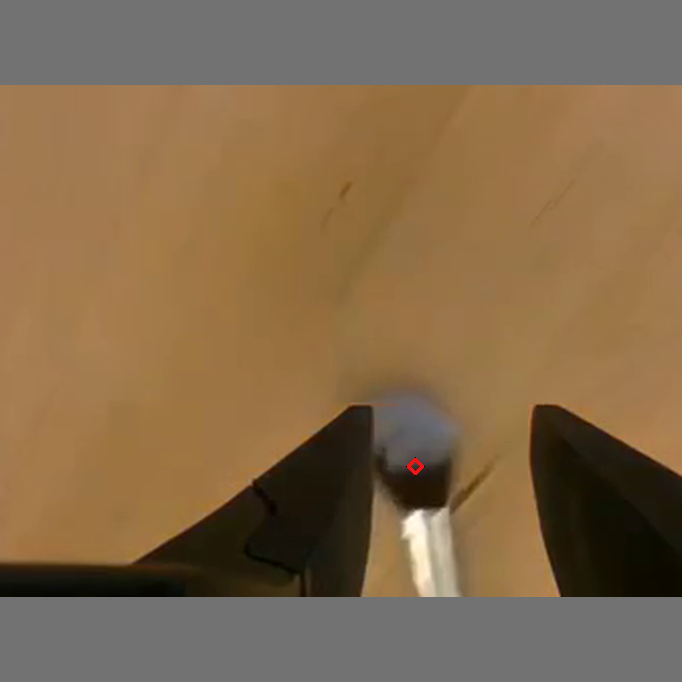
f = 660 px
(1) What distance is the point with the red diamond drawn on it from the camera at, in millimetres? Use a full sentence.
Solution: The range from the camera to the point with the red diamond drawn on it is 164 mm.
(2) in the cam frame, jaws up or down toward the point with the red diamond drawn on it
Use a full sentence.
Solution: To be aimed dead at the point with the red diamond drawn on it, I should move in my camera view down.
